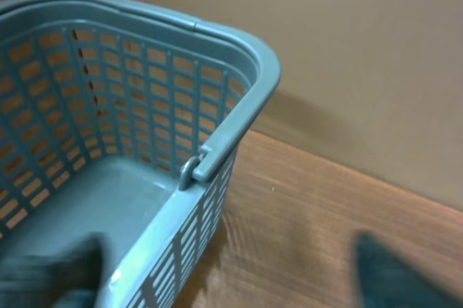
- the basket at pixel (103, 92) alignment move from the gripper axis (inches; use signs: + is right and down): -6.9, 2.0
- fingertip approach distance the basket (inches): 13.0
